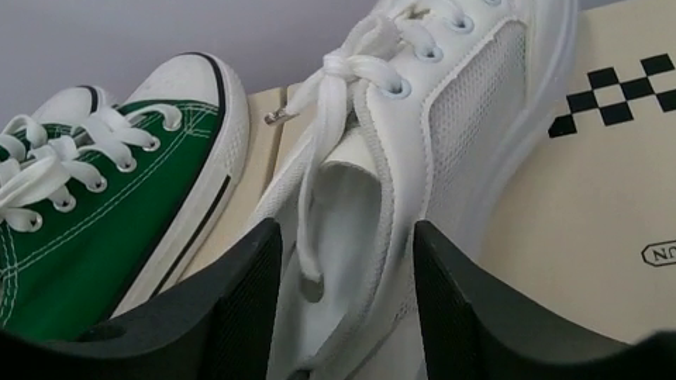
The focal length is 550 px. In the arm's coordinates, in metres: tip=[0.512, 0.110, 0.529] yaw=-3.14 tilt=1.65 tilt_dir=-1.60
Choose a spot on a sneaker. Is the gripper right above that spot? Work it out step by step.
Sneaker: at (444, 97)
Spot straight below the gripper: (358, 258)
Error right in the picture ≈ 0.033 m
Error up in the picture ≈ 0.043 m
Picture right, in the arm's axes = (cos(yaw), sin(yaw)) = (cos(-3.14), sin(-3.14)) = (-1.000, -0.002)
Picture up, in the arm's axes = (-sin(yaw), cos(yaw)) = (0.002, -1.000)
Move = error right · picture right + error up · picture up = 0.033 · (-1.000, -0.002) + 0.043 · (0.002, -1.000) = (-0.033, -0.043) m
Target = tip + move = (0.512, 0.110) + (-0.033, -0.043) = (0.479, 0.067) m
Distance to move = √((-0.033)² + (-0.043)²) = 0.054 m
Lined up (within 0.02 m)? 0.054 ≥ 0.02, so no
